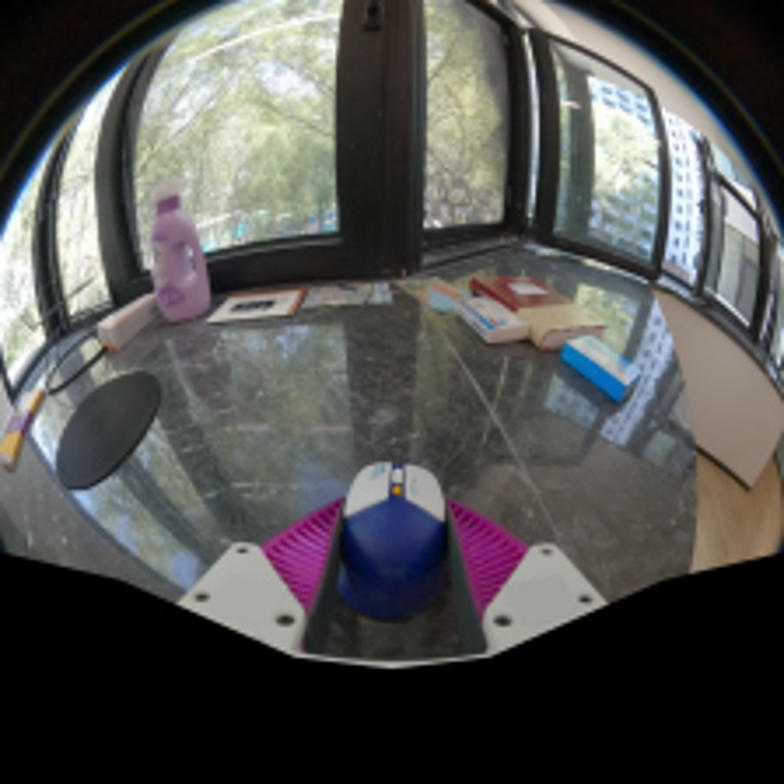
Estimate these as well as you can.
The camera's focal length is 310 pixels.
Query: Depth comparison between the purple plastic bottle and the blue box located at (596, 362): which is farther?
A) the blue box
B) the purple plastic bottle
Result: B) the purple plastic bottle
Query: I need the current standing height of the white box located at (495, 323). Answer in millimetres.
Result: 23 mm
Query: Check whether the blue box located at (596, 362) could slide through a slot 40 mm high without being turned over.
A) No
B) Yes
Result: B) Yes
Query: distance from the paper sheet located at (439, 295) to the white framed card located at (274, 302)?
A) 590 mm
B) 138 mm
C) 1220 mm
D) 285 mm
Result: D) 285 mm
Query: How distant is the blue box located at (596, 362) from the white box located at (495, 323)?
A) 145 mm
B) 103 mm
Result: A) 145 mm
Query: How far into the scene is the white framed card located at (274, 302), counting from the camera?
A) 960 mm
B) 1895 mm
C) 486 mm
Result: C) 486 mm
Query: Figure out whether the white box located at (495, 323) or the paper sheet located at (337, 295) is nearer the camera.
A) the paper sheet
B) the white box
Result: B) the white box
